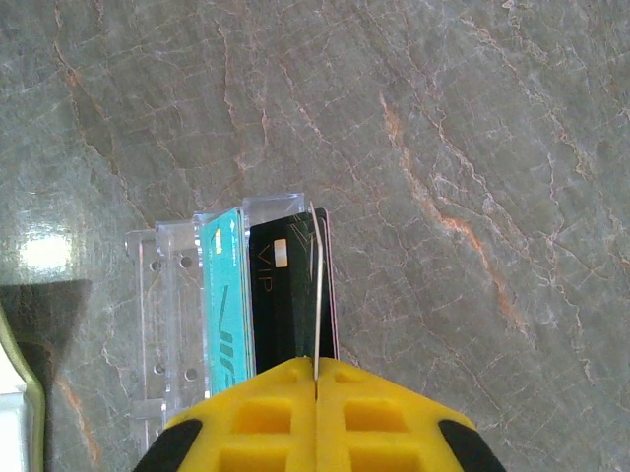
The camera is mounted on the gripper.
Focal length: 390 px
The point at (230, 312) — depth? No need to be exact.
~6 inches
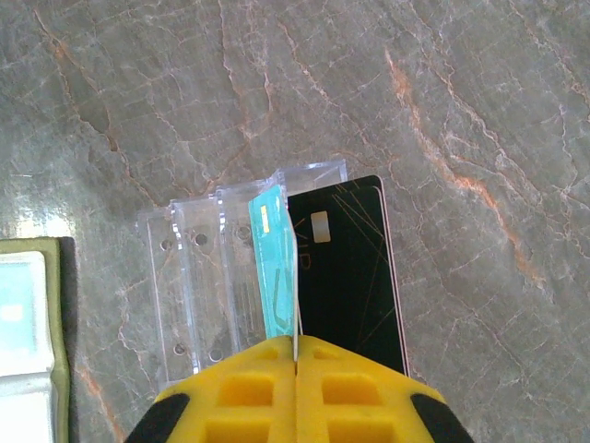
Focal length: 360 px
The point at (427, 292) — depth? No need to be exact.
~9 inches
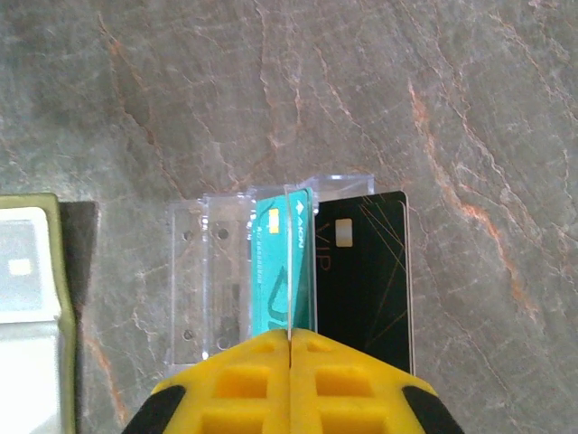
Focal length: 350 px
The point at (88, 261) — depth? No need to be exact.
~9 inches
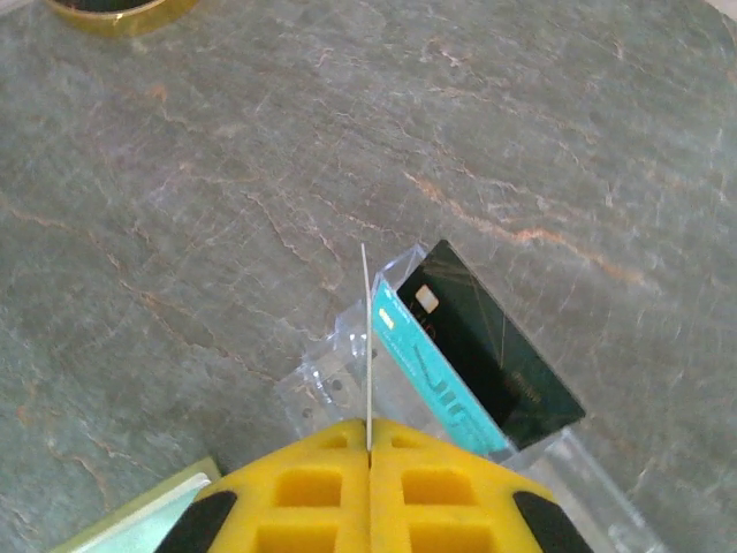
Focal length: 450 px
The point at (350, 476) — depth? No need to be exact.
~3 inches
